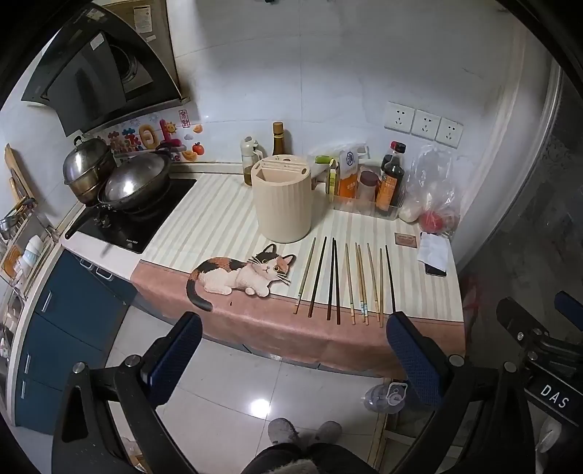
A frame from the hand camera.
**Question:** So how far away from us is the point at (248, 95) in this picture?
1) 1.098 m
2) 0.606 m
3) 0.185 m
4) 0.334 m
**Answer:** 2

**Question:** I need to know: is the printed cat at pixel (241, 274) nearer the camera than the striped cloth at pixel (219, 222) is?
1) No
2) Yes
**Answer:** 2

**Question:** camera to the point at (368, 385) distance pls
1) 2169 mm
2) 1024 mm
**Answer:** 2

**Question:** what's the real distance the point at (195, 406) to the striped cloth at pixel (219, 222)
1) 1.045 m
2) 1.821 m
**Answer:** 1

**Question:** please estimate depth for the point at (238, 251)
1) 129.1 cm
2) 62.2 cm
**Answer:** 2

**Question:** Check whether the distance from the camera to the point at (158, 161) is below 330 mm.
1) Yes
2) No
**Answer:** 2

